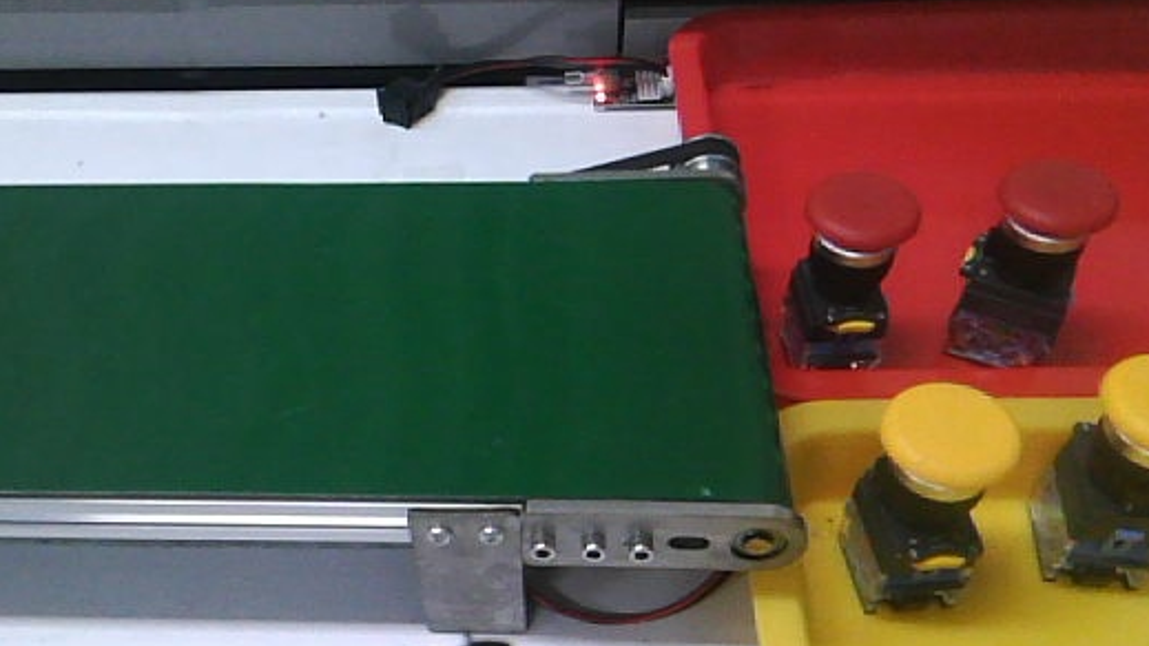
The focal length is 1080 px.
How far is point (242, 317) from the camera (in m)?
0.372
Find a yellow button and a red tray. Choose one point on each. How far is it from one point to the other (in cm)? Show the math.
Yellow button: pixel (946, 432), depth ≈ 30.6 cm
Red tray: pixel (939, 96), depth ≈ 53.6 cm
Difference in the image plane ≈ 19.3 cm
Depth difference = 53.6 - 30.6 = 23.0 cm
Total distance = sqrt(difference in the image plane^2 + depth difference^2) = sqrt(19.3^2 + 23.0^2) = 30.0 cm
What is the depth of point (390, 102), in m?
0.558
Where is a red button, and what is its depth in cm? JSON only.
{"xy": [862, 211], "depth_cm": 37.1}
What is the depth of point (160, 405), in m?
0.349
